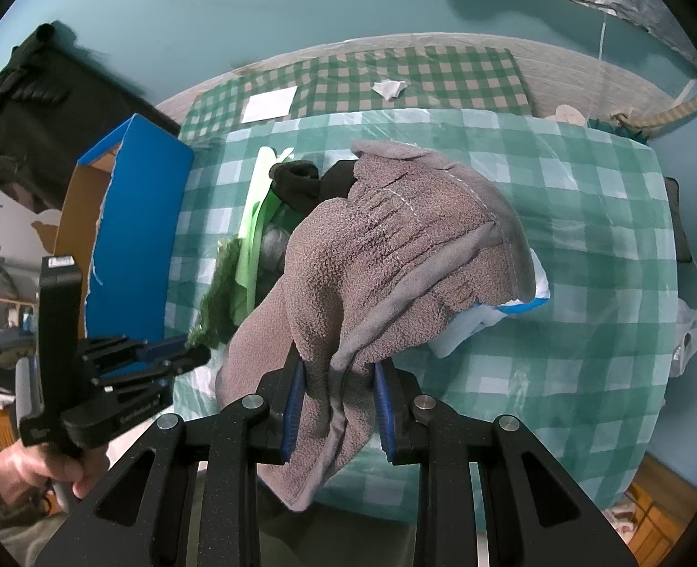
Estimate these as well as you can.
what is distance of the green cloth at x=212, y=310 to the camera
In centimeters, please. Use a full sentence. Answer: The distance from the camera to the green cloth at x=212, y=310 is 21.2 cm.
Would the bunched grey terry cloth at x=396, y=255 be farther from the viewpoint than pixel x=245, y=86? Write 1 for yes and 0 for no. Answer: 0
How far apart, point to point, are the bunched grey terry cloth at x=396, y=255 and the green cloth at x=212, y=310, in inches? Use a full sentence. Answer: The distance of the bunched grey terry cloth at x=396, y=255 from the green cloth at x=212, y=310 is about 7.0 in.
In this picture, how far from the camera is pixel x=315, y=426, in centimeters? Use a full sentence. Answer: Relative to the camera, pixel x=315, y=426 sits at a depth of 10.9 cm.
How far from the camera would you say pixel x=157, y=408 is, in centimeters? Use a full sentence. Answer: The distance from the camera to pixel x=157, y=408 is 13.3 cm.
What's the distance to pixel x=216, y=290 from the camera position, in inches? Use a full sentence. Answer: The camera sees pixel x=216, y=290 at a depth of 8.2 in.
